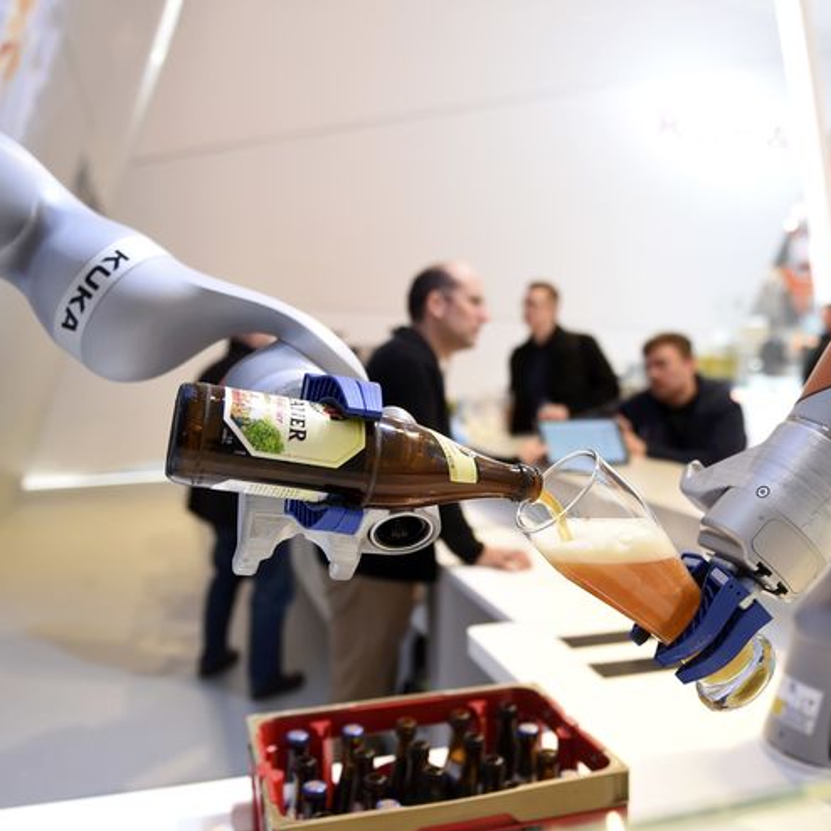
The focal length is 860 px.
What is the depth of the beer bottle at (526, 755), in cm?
96.4
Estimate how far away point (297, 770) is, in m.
0.926
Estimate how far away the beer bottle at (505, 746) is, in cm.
102.8
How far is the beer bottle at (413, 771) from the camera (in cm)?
92.0
